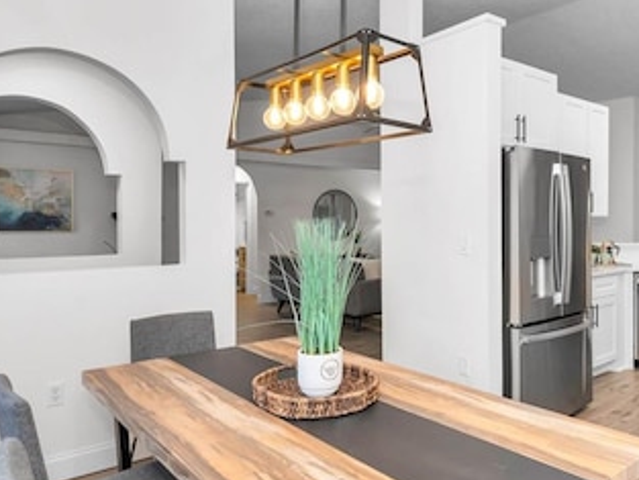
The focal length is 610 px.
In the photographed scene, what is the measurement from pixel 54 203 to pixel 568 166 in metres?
4.06

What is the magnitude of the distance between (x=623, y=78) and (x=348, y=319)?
4536 mm

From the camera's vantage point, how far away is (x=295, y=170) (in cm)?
1105

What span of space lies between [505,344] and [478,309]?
0.33 m

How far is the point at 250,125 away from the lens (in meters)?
7.29

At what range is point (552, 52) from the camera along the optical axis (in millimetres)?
5437

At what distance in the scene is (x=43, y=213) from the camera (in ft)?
17.7

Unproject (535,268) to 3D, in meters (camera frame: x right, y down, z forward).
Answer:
(1.32, 0.17, 3.52)

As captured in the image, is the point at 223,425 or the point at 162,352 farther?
the point at 162,352

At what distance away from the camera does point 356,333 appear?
771 cm

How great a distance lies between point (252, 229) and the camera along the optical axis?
11425mm

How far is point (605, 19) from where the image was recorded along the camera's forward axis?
4804 millimetres

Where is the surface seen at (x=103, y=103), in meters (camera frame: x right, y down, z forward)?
(-1.23, -0.79, 3.95)

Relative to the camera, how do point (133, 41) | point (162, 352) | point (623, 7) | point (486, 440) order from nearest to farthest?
point (486, 440)
point (162, 352)
point (133, 41)
point (623, 7)

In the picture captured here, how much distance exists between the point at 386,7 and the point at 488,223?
1.52 metres

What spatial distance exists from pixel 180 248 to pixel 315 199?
25.7ft

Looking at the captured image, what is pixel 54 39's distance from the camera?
11.2 feet

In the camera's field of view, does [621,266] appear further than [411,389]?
Yes

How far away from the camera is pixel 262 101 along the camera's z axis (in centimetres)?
689

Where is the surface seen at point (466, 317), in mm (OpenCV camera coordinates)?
(849, 446, 3382)

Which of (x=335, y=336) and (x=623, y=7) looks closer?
(x=335, y=336)

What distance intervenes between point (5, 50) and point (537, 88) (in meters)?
2.97

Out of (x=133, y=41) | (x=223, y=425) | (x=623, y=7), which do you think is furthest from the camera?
(x=623, y=7)
